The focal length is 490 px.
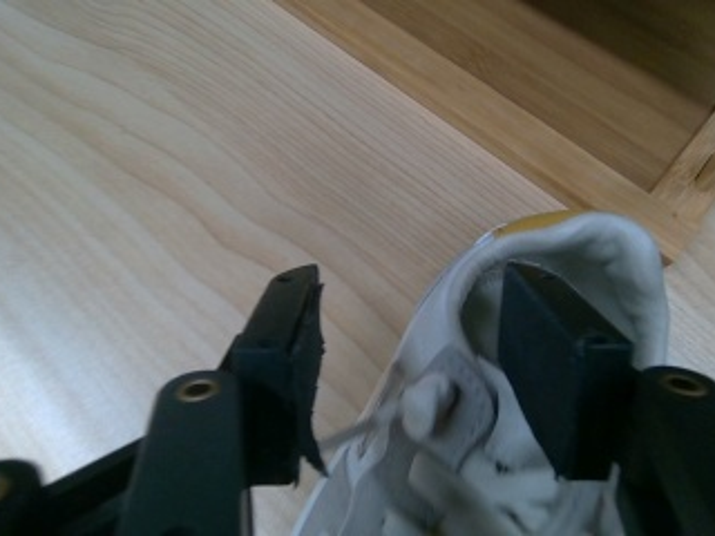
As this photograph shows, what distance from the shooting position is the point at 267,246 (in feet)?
0.61

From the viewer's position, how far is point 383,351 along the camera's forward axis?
171 millimetres

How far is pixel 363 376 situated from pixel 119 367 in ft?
0.28

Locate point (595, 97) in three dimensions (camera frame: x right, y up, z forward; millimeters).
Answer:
(105, 75, 209)

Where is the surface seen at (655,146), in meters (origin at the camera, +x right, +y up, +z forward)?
(0.125, 0.051, 0.199)

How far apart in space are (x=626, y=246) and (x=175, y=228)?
154 millimetres

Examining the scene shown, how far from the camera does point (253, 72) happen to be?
0.22m

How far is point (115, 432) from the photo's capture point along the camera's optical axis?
0.16 meters

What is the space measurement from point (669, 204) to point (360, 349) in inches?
5.23

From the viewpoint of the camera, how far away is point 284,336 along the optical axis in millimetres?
74

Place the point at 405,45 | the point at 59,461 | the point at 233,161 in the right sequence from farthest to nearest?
the point at 405,45 → the point at 233,161 → the point at 59,461

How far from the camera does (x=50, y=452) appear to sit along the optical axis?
0.522 feet

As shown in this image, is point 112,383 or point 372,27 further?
point 372,27

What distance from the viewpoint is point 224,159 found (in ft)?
0.66

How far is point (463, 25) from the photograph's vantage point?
8.90 inches

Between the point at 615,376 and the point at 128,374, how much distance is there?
154 millimetres

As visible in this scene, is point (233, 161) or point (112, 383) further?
point (233, 161)

